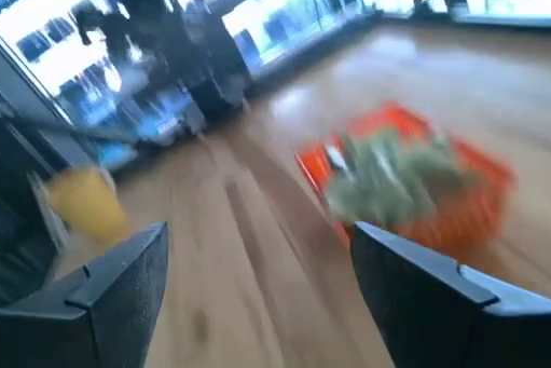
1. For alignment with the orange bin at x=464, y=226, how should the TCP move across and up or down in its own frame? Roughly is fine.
6 in right and 2 in down.
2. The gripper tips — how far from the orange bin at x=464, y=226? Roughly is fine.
7 in.
